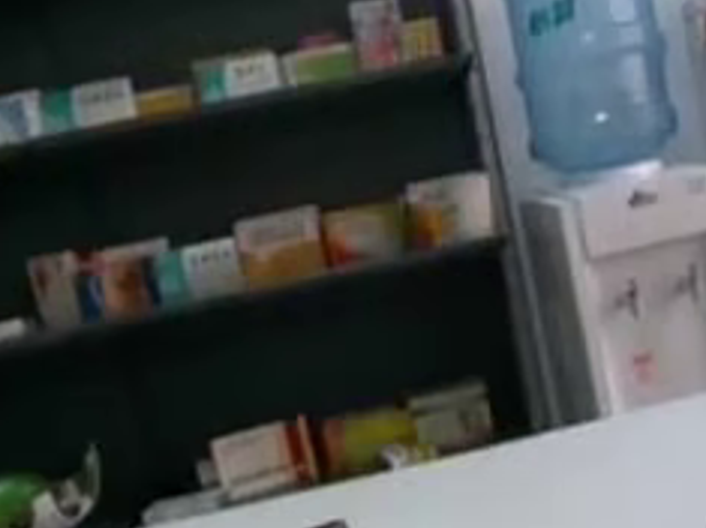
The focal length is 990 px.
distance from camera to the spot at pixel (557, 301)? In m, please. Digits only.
1.71
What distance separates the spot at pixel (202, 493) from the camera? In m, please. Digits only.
1.86
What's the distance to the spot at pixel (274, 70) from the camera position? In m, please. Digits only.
1.78
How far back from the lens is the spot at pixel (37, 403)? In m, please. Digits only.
1.96
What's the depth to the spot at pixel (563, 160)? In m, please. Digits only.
1.69
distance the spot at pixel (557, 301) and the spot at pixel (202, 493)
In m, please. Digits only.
0.74
